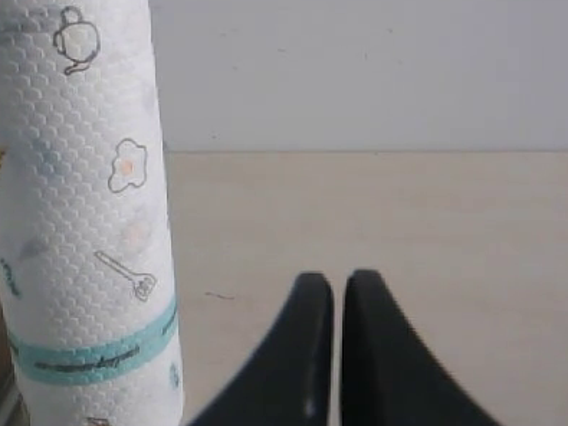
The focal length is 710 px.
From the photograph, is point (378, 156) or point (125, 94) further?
point (378, 156)

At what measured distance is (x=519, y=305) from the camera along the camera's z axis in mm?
484

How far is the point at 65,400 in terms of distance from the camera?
0.37 m

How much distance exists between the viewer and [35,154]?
1.000 feet

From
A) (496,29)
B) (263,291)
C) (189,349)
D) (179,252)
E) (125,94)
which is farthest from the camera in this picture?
(496,29)

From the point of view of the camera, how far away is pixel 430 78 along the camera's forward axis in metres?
0.67

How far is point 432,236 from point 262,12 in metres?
0.26

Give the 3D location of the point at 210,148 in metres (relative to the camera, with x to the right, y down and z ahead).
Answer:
(-0.075, -0.066, 0.735)

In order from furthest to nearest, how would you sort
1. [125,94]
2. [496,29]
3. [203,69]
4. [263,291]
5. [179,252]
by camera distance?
1. [203,69]
2. [496,29]
3. [179,252]
4. [263,291]
5. [125,94]

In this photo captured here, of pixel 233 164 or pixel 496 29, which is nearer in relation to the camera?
pixel 496 29

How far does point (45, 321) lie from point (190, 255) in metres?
0.23

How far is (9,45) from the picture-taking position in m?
0.28

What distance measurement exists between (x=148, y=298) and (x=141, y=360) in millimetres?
33

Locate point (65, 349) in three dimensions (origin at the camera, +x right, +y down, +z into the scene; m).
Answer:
(-0.101, 0.062, 0.352)

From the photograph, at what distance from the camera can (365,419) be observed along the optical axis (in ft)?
0.27

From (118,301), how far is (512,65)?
458mm

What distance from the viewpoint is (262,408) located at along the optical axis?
7.9cm

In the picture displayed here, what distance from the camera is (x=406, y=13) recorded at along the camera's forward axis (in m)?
0.64

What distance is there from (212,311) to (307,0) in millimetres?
304

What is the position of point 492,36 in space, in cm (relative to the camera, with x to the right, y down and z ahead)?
(19.4, -16.4, 63.7)

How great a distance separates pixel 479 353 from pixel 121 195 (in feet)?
0.81

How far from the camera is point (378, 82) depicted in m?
0.68

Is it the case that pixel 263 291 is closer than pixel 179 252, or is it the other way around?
pixel 263 291
